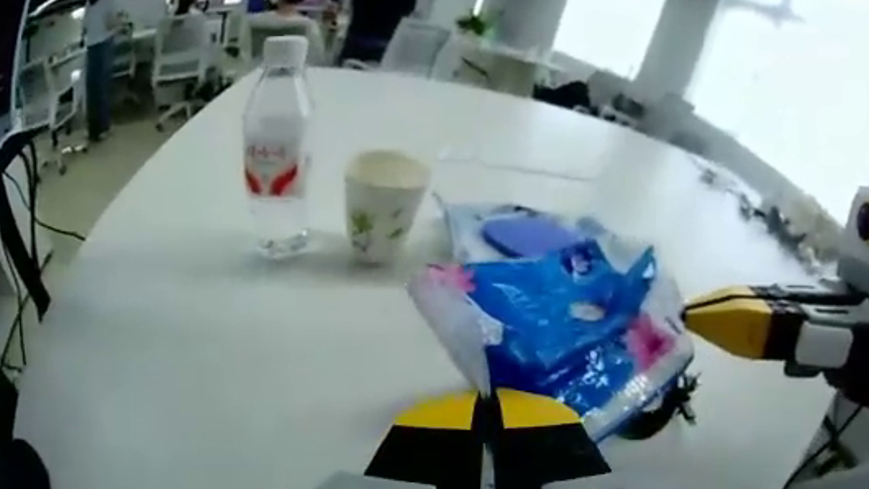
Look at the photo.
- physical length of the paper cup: 96 millimeters
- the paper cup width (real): 58 millimeters
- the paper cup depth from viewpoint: 254 millimeters
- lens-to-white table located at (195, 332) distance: 184 millimeters
